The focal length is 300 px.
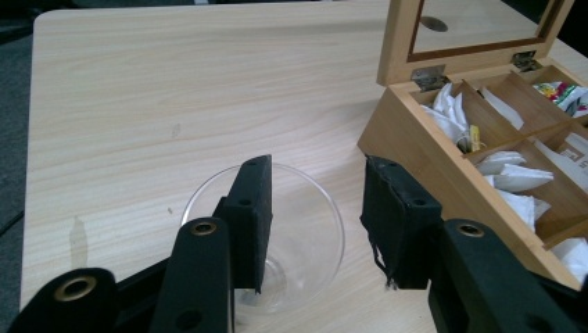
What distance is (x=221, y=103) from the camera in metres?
0.304

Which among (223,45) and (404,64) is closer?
(404,64)

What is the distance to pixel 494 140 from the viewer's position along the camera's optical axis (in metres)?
0.252

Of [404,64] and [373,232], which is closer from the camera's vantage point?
[373,232]

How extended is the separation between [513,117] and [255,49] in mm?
284

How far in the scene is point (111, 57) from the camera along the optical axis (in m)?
0.318

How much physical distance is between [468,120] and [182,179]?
10.01 inches

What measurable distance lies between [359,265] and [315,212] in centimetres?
5.3

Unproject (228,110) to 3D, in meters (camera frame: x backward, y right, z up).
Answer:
(-0.300, -0.064, 0.055)

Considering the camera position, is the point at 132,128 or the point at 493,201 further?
the point at 132,128

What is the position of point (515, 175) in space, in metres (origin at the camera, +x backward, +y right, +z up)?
(-0.214, 0.160, -0.007)

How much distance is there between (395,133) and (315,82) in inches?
5.42

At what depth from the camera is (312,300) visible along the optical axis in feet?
0.675

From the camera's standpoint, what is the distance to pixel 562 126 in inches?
10.00

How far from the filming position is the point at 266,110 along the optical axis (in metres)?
0.309

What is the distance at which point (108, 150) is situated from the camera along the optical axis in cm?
24.9

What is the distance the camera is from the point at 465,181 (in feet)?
0.656

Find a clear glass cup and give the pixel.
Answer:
[305, 240]
